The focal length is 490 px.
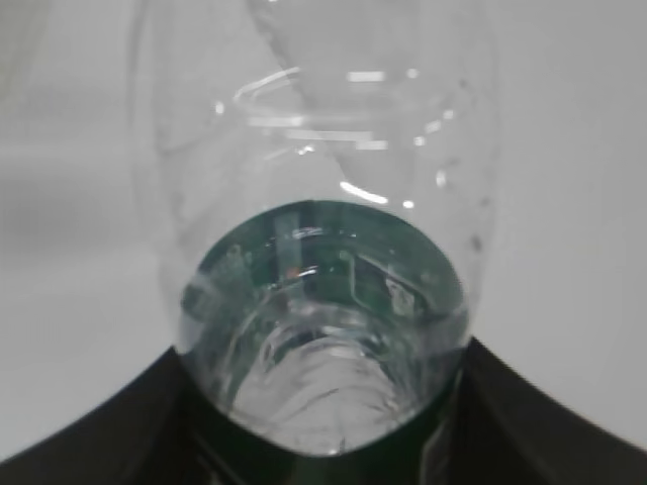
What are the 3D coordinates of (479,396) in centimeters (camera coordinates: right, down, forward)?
(2.5, 2.8, 8.1)

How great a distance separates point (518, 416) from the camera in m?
0.075

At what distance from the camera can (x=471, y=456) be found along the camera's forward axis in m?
0.085

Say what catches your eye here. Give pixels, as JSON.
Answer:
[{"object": "Yibao mineral water", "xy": [324, 302]}]

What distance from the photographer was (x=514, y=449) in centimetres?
6.7

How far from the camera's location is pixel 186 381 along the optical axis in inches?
3.43

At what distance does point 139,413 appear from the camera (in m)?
0.076

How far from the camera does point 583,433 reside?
0.231ft

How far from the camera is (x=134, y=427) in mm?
72

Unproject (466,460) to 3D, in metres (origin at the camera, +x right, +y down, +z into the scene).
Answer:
(0.024, 0.041, 0.087)

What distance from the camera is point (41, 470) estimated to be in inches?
2.40
